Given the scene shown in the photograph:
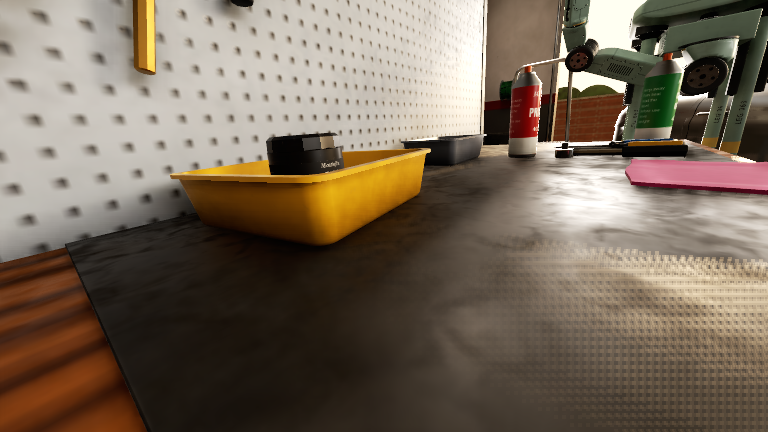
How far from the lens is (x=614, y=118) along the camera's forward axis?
8795mm

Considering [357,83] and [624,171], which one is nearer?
[624,171]

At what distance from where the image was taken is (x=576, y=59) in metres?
1.051

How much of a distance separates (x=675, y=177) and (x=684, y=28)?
1.036 meters

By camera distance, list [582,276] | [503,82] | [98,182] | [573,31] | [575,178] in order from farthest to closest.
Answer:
[503,82]
[573,31]
[575,178]
[98,182]
[582,276]

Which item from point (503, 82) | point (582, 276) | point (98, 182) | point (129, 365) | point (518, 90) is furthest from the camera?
point (503, 82)

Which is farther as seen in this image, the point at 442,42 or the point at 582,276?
the point at 442,42

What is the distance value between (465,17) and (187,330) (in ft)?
3.757

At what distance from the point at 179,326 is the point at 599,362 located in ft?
0.602

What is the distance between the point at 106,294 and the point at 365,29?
2.007ft

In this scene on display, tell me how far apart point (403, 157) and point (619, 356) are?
22.4 cm

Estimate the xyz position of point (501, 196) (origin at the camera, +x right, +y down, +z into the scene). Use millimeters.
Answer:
(142, -24, 330)

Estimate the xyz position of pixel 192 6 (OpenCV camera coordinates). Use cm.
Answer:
(-23.8, -26.1, 33.9)

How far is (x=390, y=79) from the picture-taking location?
2.156 ft

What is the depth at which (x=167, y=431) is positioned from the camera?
0.281 feet

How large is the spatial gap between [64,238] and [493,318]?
40.9cm

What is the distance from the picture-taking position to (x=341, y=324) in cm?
12.8

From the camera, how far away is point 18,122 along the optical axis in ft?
0.817

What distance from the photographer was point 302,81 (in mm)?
472

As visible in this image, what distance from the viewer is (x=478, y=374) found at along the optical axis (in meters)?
0.097

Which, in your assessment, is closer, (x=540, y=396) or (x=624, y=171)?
(x=540, y=396)

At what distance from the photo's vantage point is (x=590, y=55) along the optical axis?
1.018 meters

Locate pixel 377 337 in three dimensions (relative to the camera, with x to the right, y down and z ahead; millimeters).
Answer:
(-3, 53, 118)
